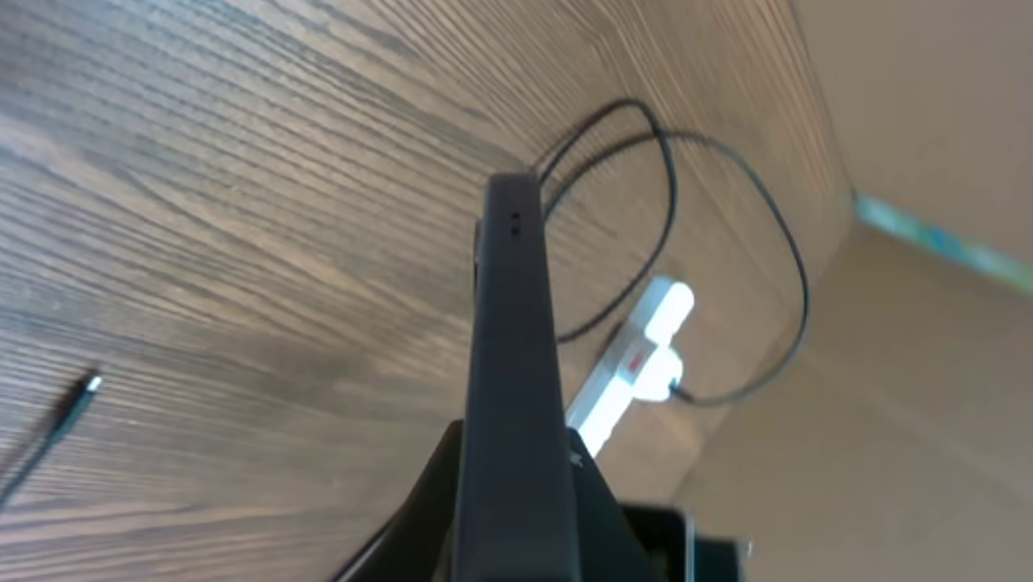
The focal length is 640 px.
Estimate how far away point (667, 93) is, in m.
0.497
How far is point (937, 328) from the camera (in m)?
0.824
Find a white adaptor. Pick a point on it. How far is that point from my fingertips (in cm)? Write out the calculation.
Where the fingertips would meet: at (517, 455), depth ≈ 9.5 cm
White adaptor: at (637, 371), depth ≈ 56.6 cm
Ahead = object depth − fingertip depth = 56.6 − 9.5 = 47.1 cm
Right of the fingertips ≈ 10.1 cm
Down from the fingertips ≈ 9.3 cm
Straight-line distance = √(ahead² + right² + down²) = √(47.1² + 10.1² + 9.3²) = 49.1 cm
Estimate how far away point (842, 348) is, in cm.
87.8
